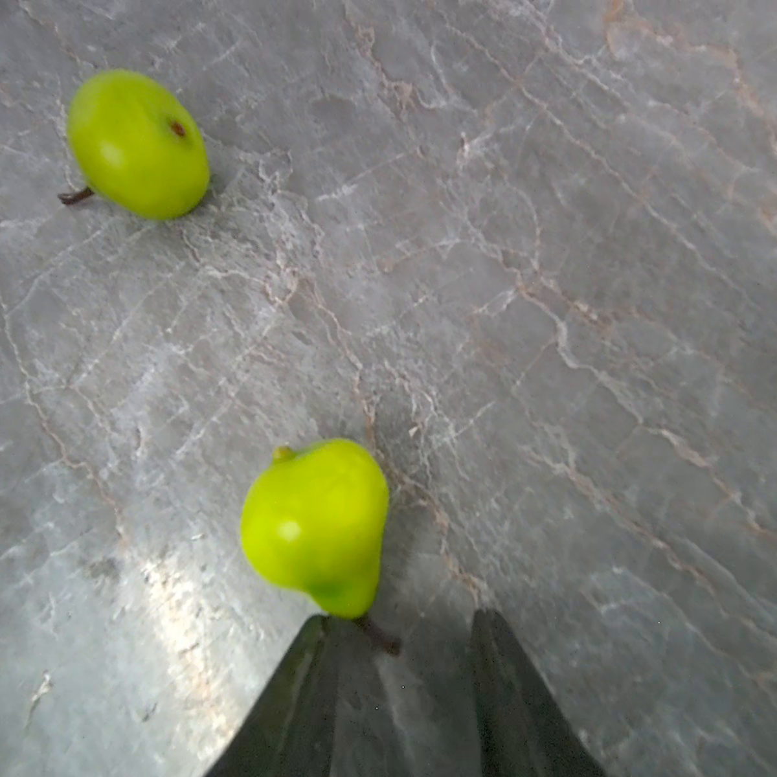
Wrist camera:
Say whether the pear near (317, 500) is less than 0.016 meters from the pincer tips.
No

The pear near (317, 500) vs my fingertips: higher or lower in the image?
Higher

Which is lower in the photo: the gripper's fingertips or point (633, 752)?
Point (633, 752)

